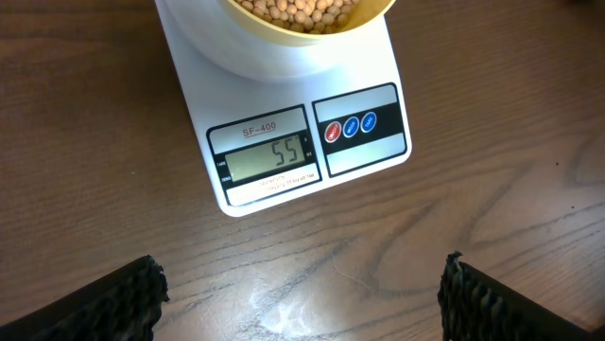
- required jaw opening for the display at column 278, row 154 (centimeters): 2
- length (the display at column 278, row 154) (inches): 2
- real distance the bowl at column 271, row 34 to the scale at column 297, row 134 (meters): 0.08
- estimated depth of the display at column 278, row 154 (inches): 8
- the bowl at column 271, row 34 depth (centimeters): 15
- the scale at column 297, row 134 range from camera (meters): 0.21
